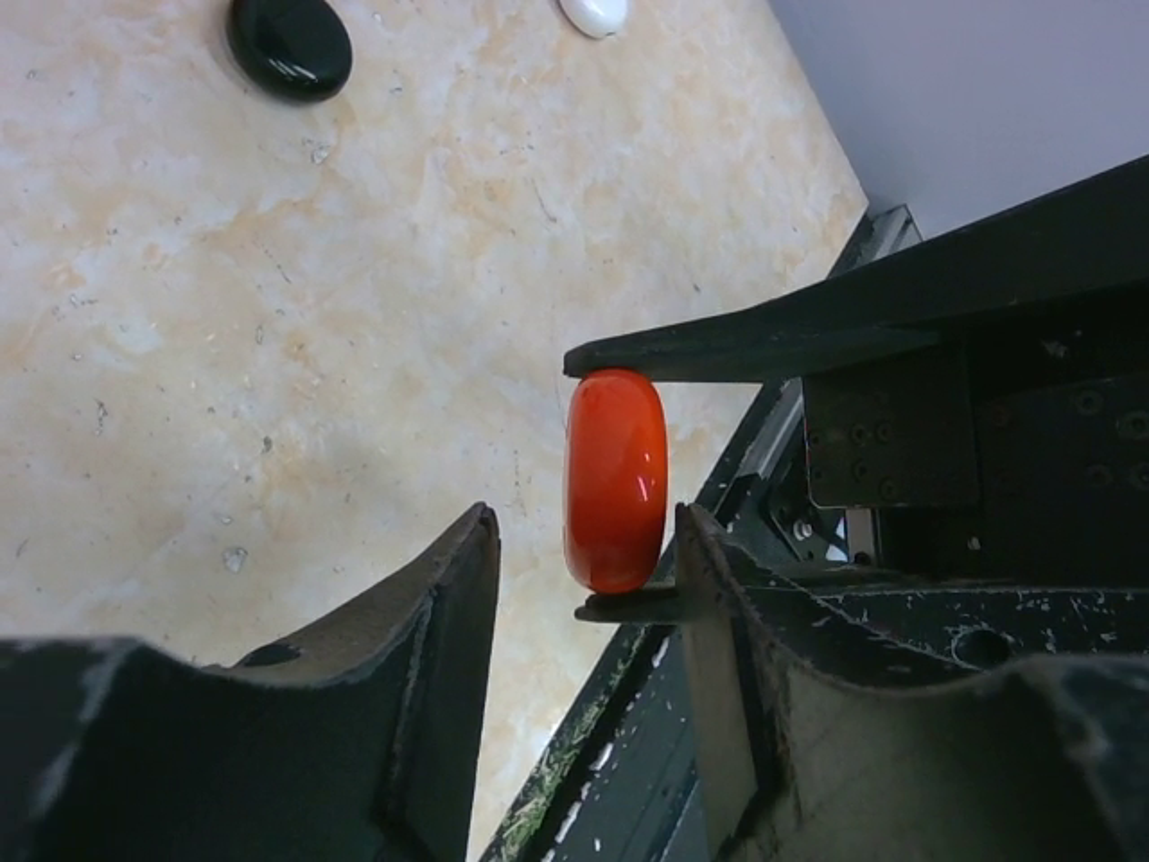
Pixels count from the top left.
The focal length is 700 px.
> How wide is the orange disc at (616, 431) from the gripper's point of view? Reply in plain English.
My estimate is 2 centimeters.
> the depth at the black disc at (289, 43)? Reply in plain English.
Approximately 28 centimeters.
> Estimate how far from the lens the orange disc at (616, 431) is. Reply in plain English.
14 centimeters from the camera.
